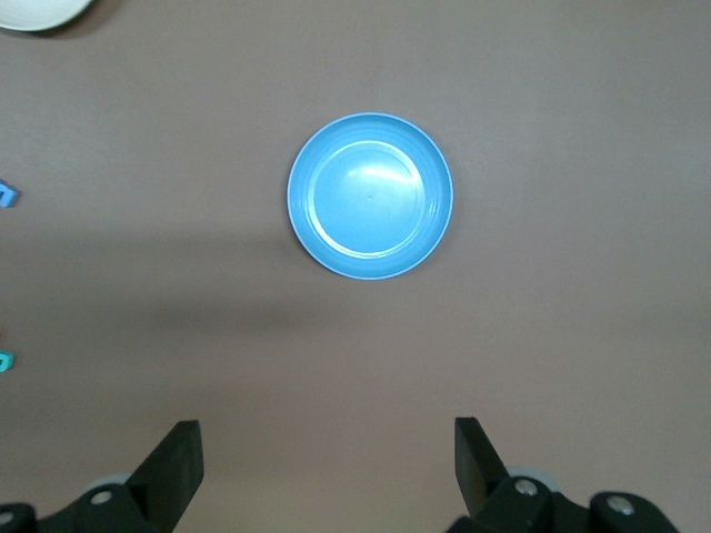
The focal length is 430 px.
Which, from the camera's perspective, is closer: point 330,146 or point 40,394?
point 330,146

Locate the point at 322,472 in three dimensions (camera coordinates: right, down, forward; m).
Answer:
(-0.049, 0.283, 0.592)

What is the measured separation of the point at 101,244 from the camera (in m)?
0.534

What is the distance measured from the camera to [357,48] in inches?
19.86

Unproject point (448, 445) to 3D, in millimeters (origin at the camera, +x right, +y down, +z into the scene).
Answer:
(124, 245, 589)

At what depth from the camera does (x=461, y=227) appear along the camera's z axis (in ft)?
1.782

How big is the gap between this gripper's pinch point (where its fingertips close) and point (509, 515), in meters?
0.083

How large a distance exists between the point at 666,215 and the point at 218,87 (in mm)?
581

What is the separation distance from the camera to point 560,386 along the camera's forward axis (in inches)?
22.88

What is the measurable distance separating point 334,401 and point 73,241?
1.279 ft

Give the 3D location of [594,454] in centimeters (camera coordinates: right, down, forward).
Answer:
(33.4, 26.3, 60.1)

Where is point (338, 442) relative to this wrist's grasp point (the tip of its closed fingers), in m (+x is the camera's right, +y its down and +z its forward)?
(-0.016, 0.178, 0.422)

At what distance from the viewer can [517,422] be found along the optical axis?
58.8 centimetres

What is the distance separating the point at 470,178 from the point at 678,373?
1.305 ft

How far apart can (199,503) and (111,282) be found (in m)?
0.329

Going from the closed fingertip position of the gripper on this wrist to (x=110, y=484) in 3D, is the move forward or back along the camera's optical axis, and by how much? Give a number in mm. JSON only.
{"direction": "back", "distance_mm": 54}

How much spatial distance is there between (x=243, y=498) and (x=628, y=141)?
2.270 feet

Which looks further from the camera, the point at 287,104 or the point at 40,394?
the point at 40,394

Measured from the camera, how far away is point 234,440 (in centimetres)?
58.2

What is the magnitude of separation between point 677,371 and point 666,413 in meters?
0.063

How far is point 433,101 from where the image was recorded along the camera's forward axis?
517mm

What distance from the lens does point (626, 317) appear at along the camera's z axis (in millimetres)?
568

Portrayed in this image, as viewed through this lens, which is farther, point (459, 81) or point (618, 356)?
point (618, 356)

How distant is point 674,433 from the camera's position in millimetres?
599

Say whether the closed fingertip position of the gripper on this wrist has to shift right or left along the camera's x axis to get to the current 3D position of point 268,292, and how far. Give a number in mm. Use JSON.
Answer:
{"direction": "left", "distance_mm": 104}
